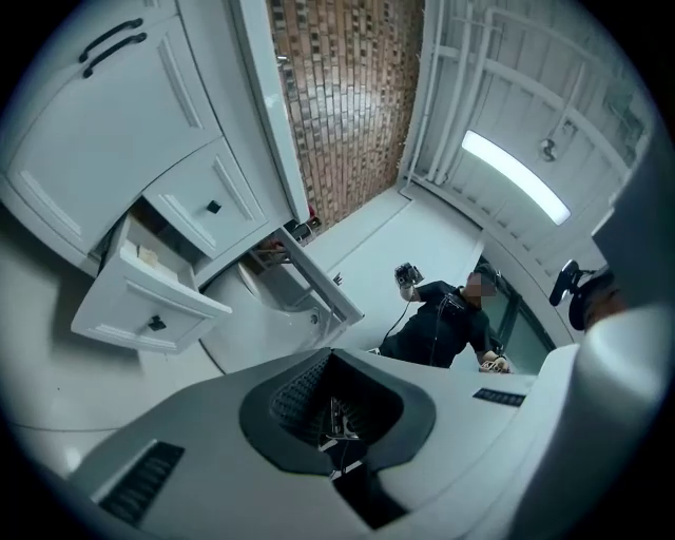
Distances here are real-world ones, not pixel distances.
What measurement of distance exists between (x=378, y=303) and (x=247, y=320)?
0.959 meters

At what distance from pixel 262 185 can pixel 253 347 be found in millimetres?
696

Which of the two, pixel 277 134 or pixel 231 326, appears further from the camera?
pixel 231 326

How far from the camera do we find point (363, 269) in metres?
1.389

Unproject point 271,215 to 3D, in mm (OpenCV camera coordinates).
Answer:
(-214, -173, 487)

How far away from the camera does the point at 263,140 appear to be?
0.306 m

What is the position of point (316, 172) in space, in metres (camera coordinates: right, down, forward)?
(-0.139, -0.672, 1.015)

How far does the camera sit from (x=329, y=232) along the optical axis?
61.69 inches

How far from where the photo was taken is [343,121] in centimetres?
82.9

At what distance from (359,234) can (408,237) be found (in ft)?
1.660

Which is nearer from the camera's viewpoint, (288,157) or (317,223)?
(288,157)

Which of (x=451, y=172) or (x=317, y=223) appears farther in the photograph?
(x=451, y=172)

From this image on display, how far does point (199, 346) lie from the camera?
663mm

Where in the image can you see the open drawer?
(148, 309)

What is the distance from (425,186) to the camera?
5.726 feet

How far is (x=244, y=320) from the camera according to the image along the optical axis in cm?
67.8

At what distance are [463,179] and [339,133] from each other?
1.678 meters

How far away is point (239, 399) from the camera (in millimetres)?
47
